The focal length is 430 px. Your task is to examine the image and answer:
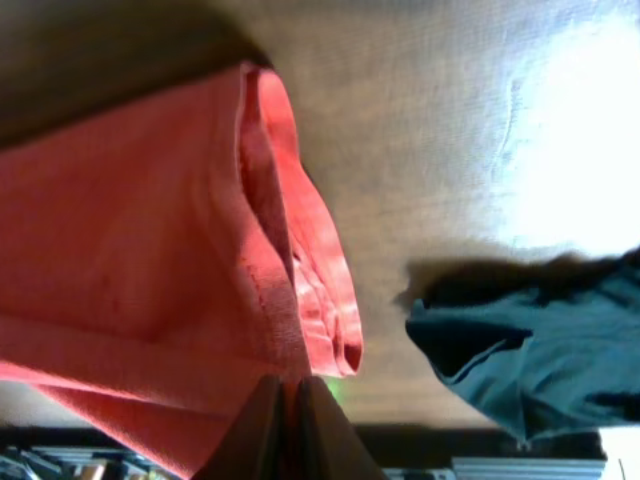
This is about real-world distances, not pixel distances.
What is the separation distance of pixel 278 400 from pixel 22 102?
0.14 metres

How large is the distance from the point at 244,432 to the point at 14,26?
0.14 metres

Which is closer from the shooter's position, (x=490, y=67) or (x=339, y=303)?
(x=490, y=67)

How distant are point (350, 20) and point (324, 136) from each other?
4.0cm

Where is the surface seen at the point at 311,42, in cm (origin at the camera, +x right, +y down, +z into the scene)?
(-0.3, -5.8, 12.7)

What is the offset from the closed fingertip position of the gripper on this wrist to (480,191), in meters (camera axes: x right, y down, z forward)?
(0.066, -0.053, 0.069)

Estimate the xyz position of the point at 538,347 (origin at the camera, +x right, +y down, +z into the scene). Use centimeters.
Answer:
(11.4, 5.6, 23.4)

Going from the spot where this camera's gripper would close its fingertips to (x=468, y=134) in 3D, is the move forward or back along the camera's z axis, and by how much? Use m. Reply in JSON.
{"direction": "forward", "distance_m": 0.051}

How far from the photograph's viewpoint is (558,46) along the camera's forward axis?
0.403 ft

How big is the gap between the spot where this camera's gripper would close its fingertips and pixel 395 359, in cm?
18.1

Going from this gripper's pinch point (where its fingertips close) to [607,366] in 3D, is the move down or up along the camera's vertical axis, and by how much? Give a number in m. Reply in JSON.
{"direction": "down", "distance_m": 0.033}

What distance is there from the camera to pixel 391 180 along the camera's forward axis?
16.3cm

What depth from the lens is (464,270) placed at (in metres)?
0.20

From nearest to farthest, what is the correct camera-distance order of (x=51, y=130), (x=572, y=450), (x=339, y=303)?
(x=51, y=130) < (x=339, y=303) < (x=572, y=450)

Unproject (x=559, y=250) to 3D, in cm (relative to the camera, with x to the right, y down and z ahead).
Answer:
(9.7, 0.4, 18.3)

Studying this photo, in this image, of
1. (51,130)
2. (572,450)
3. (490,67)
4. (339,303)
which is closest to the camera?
(490,67)

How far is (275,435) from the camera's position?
0.228ft

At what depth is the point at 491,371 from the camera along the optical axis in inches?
9.10

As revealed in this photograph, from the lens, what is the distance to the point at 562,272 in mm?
193

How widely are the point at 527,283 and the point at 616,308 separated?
0.04 meters

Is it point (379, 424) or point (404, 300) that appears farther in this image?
point (379, 424)

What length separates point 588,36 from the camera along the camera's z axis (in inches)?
4.74

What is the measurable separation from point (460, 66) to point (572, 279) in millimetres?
116

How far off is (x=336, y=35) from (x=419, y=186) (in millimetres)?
63

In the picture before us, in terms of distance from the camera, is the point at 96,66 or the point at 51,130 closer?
the point at 96,66

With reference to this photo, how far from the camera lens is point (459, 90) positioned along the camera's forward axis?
0.13 meters

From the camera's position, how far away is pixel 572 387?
25.9cm
